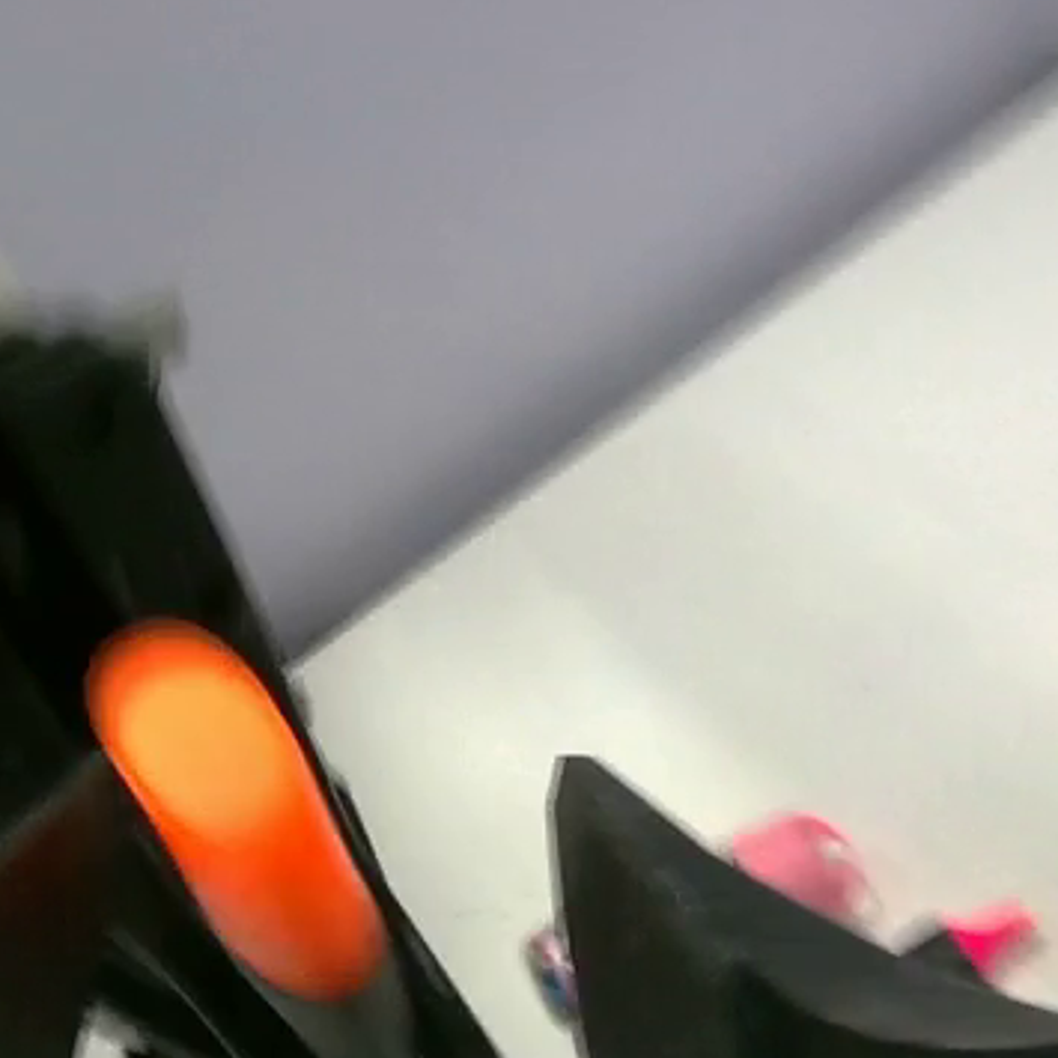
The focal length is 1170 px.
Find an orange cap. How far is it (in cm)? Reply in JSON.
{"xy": [195, 734], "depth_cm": 11.2}
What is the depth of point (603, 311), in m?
0.773
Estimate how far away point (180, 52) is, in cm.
62.0
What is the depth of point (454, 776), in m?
0.624
